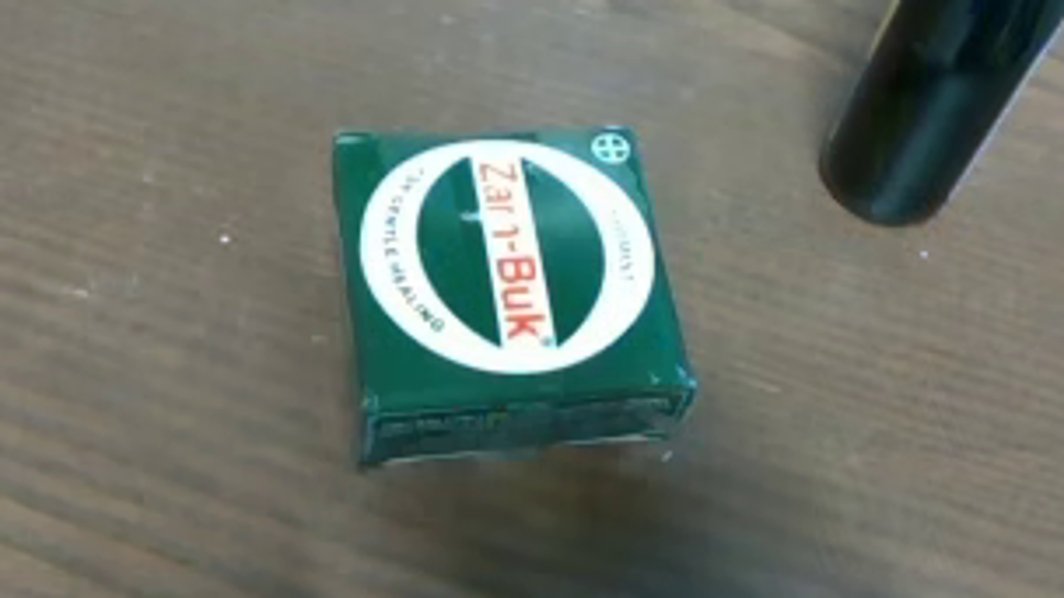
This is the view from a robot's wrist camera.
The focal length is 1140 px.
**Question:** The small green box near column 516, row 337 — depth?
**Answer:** 207 millimetres

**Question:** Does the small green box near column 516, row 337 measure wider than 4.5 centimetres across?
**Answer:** yes

